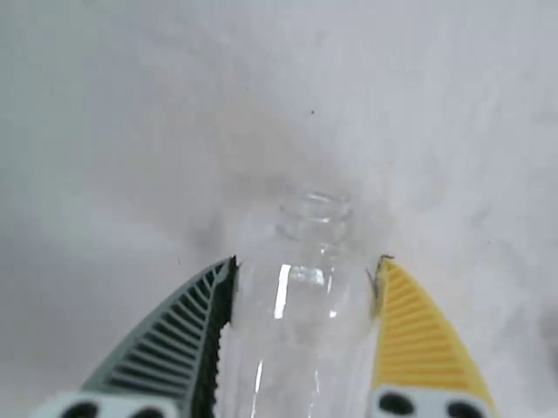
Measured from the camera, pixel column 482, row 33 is 11.3 centimeters away.
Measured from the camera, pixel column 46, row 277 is 13.4 centimeters away.
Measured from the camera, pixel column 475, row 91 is 11.8 centimeters away.
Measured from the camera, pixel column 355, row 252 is 12.7 centimeters away.
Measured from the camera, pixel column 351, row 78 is 11.6 centimeters away.
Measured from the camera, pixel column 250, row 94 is 11.7 centimeters away.
